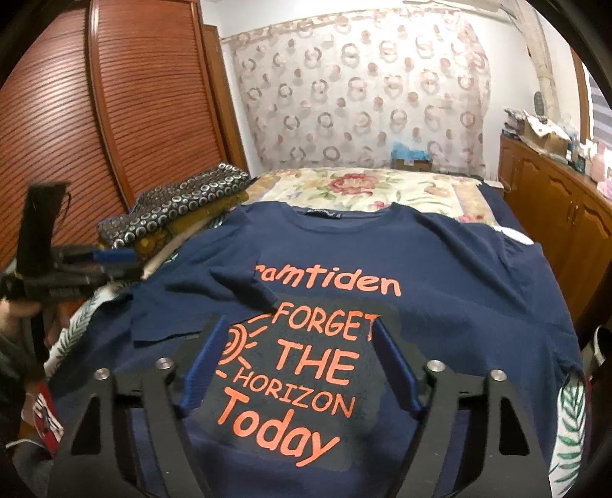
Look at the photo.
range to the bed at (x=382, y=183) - 1134 mm
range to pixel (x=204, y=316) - 221 mm
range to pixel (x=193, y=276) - 270 mm
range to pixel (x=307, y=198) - 1123 mm
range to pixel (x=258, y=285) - 214 mm
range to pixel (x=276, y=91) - 1737 mm
